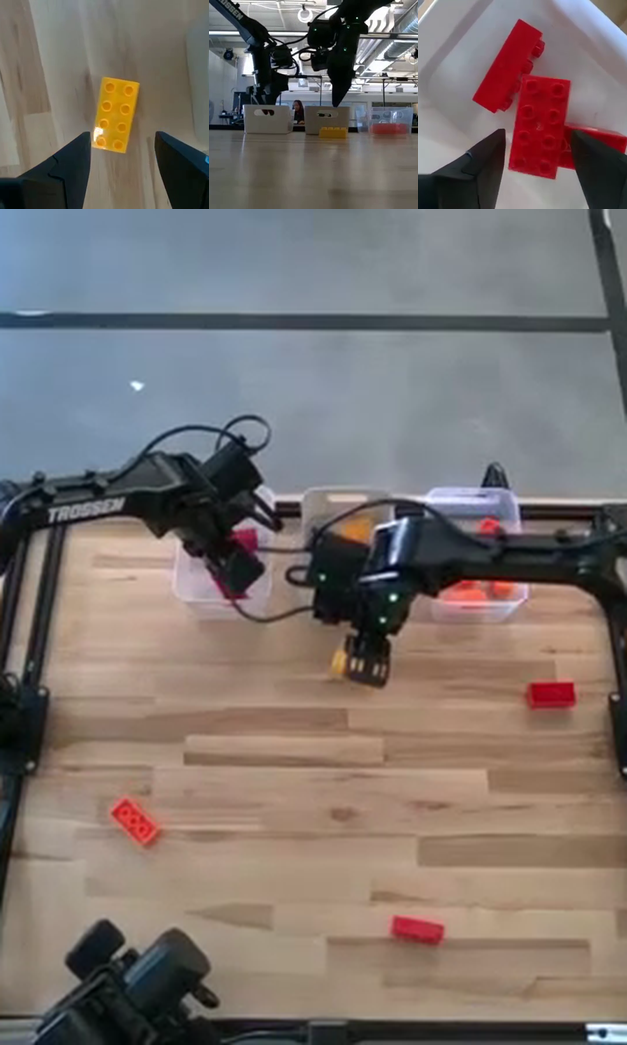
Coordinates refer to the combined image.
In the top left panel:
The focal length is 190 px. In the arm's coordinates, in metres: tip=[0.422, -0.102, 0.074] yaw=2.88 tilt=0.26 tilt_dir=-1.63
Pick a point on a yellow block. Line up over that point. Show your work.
Yellow block: pixel (116, 115)
Going straight down, the gripper lands at: (122, 121)
Offset right in the image ≈ -0.006 m
Offset up in the image ≈ 0.006 m
Image right, in the arm's axes = (cos(yaw), sin(yaw)) = (cos(2.88), sin(2.88)) = (-0.966, 0.259)
Image up, in the arm's axes = (-sin(yaw), cos(yaw)) = (-0.259, -0.966)
Move = offset right * image right + offset up * image up = -0.006 * (-0.966, 0.259) + 0.006 * (-0.259, -0.966) = (0.004, -0.007) m
New position = tip + move = (0.422, -0.102) + (0.004, -0.007) = (0.426, -0.109) m
Distance to move = sqrt(0.004^2 + (-0.007)^2) = 0.008 m
Lined up already (within 0.02 m)? 0.008 < 0.02, so yes
